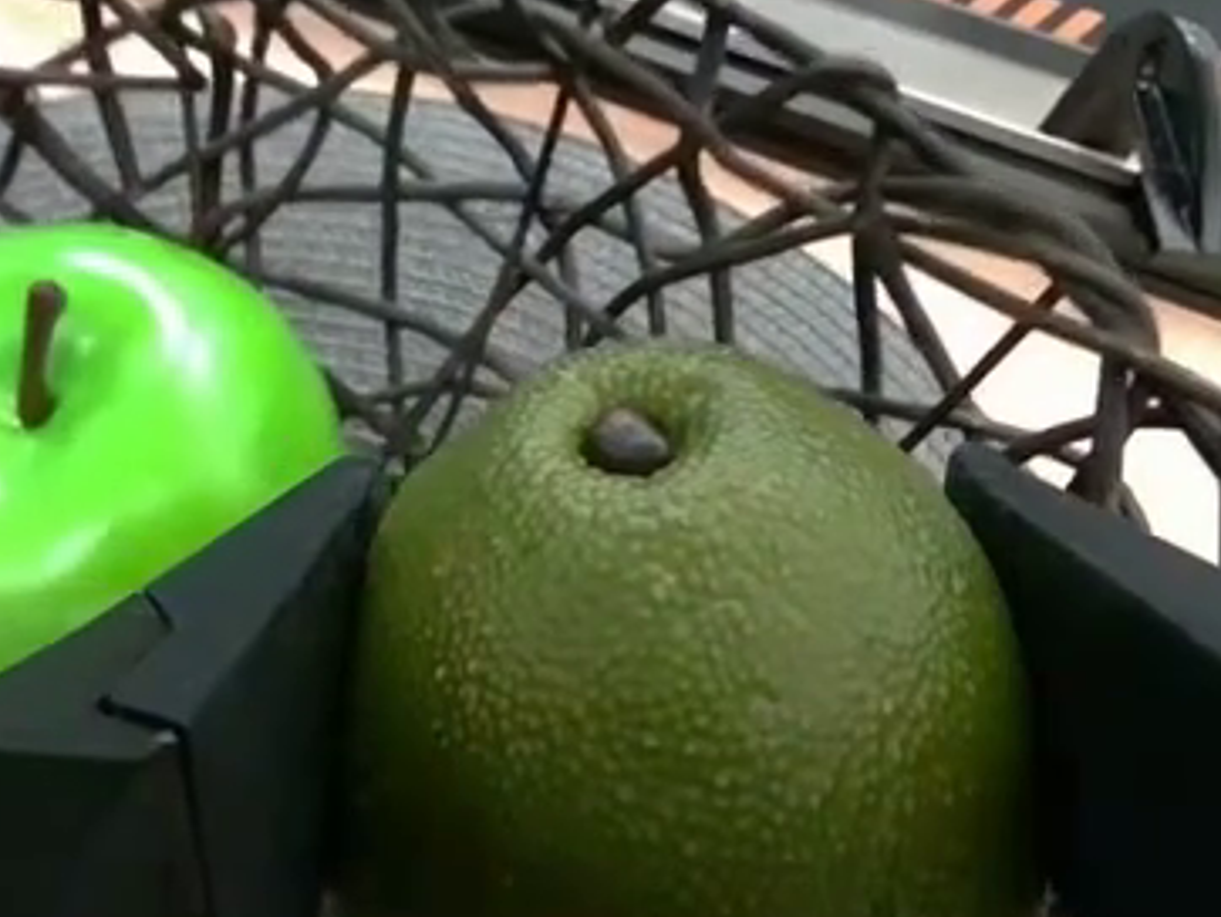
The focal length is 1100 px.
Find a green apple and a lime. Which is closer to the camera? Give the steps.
Green apple: pixel (21, 456), depth ≈ 13.9 cm
Lime: pixel (676, 638), depth ≈ 7.7 cm
Depths: 7.7 < 13.9
Closer: lime
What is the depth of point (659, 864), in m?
0.074
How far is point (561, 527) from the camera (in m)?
0.084
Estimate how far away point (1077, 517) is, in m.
0.089
